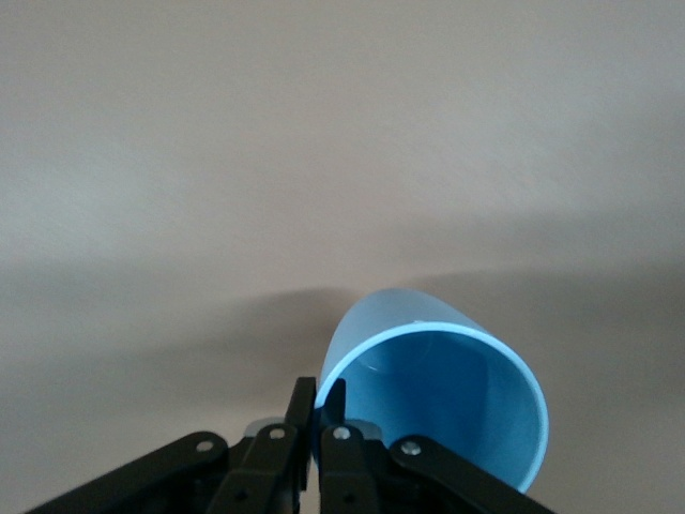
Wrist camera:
Query: Check whether the distance from the camera to the spot at pixel <620, 303> is below 600 mm.
Result: yes
Query: What depth does the camera see the spot at pixel <434, 33> at? Use millimetres.
Result: 284 mm
Query: Depth estimate for the spot at pixel <115, 244>, please. Use millimetres.
Result: 284 mm
Query: I'm checking: the spot at pixel <499, 359> further than 70 mm from the camera?
Result: yes
Query: Please compare the spot at pixel <474, 17> and the spot at pixel <362, 384> and say which is nearer to the camera.
Result: the spot at pixel <362, 384>
Query: Please report the distance between the lens and the spot at pixel <28, 130>. Use millimetres.
Result: 272 mm
